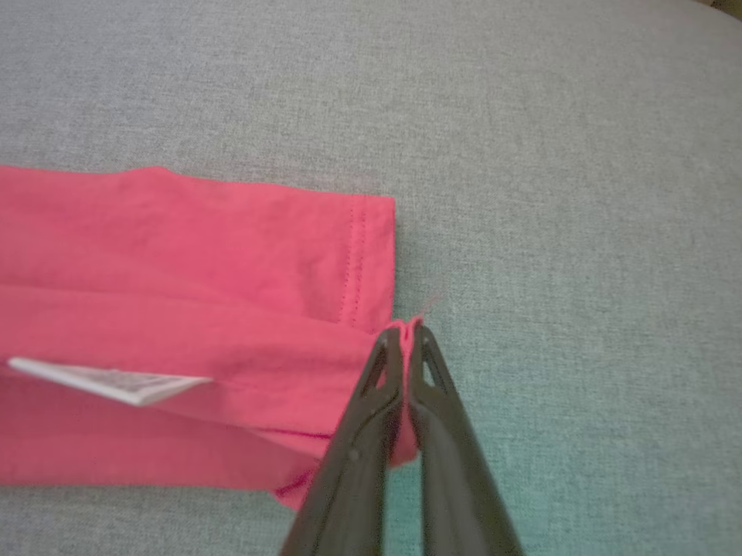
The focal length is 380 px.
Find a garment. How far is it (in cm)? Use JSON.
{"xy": [143, 271], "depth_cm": 12.4}
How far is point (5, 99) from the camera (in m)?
0.18
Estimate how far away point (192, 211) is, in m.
0.14
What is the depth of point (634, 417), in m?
0.14
